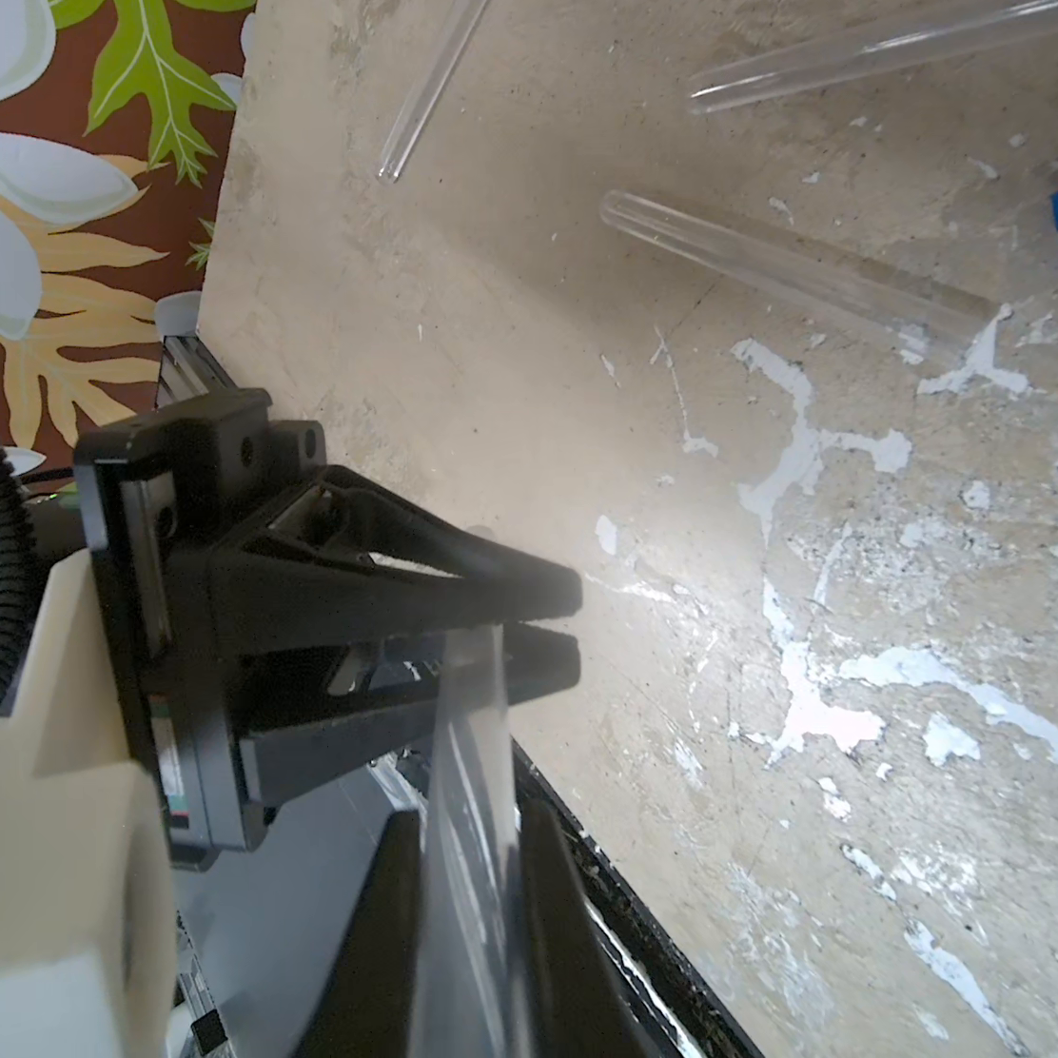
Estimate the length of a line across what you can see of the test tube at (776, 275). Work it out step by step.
Real size ≈ 14.3 cm
Edge pixels: (609, 225), (974, 335)
Size in pixels = √((974 − 609)² + (335 − 225)²) = 381 px
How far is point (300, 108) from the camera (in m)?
0.46
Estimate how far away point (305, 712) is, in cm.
14.5
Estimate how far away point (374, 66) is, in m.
0.40
